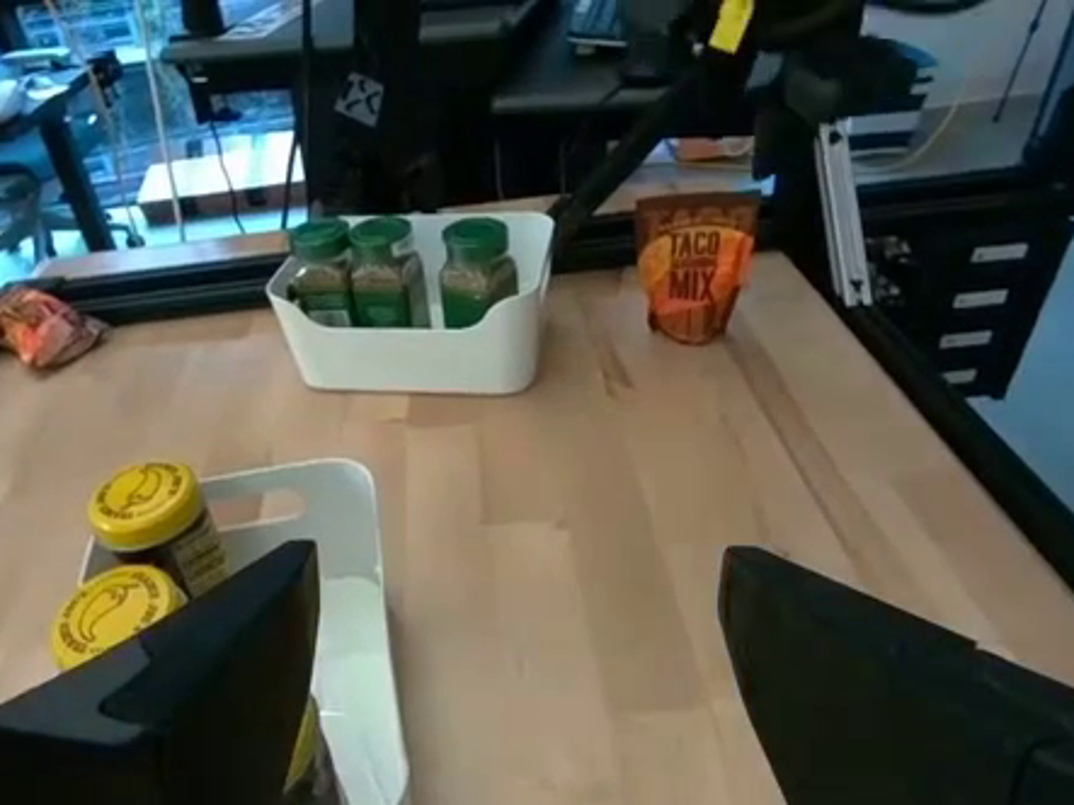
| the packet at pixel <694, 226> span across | 7.4 centimetres. |
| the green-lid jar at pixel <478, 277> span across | 4.9 centimetres. |
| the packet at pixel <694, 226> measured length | 10.8 centimetres. |
